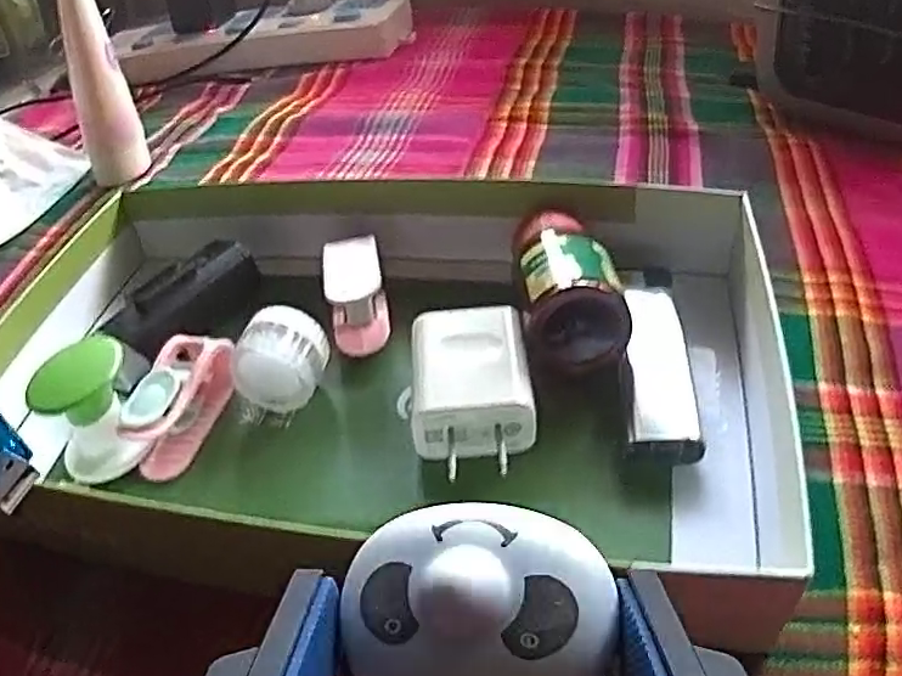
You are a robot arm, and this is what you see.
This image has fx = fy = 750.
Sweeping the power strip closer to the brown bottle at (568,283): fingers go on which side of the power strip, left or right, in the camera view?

left

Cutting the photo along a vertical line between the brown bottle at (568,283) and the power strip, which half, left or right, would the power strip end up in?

left

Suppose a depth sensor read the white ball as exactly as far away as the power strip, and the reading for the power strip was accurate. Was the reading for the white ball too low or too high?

too high

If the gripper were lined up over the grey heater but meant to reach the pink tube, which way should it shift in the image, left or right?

left

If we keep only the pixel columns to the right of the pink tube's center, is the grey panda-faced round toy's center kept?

yes

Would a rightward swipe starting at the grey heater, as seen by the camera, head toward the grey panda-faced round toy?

no

